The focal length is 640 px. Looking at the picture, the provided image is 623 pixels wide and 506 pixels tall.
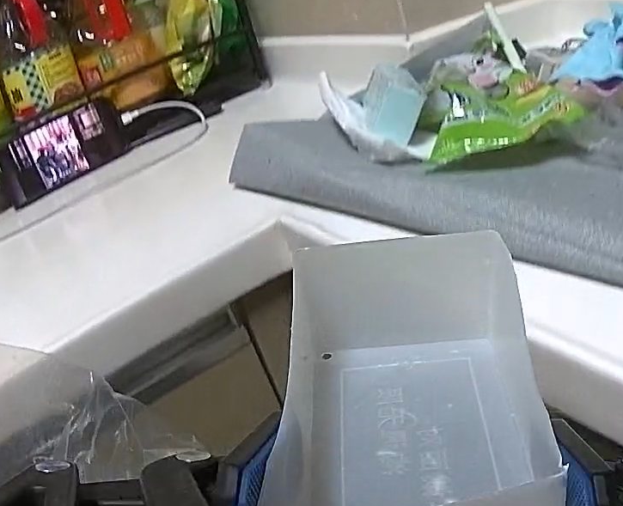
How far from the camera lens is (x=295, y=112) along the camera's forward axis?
2.292ft

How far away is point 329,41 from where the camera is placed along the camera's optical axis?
2.346ft

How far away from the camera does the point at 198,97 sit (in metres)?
0.82

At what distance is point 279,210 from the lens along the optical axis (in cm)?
46.3

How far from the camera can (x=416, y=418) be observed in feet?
0.51

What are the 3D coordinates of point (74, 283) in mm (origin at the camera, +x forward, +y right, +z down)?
(467, -181, 22)

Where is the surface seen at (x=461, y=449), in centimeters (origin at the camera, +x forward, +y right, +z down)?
(14.4, 3.4, 4.6)

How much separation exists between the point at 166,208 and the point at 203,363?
15.5 cm

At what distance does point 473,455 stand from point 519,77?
0.35m

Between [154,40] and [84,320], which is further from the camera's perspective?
[154,40]

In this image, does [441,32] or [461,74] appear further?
[441,32]

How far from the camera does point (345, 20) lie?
2.251ft

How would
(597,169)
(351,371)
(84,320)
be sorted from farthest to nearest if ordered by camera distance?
1. (84,320)
2. (597,169)
3. (351,371)

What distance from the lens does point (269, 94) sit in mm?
822

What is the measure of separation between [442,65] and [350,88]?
26.7cm

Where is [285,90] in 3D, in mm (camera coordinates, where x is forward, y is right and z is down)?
(810, -36, -207)

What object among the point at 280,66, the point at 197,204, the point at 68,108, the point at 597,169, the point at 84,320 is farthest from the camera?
the point at 280,66

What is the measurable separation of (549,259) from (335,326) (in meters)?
0.16

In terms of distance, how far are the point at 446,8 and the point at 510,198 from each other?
375 mm

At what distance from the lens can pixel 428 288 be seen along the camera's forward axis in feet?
0.57

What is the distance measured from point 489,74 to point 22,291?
0.40 metres

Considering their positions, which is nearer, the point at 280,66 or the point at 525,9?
the point at 525,9

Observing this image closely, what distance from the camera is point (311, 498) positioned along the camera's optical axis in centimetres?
13.5
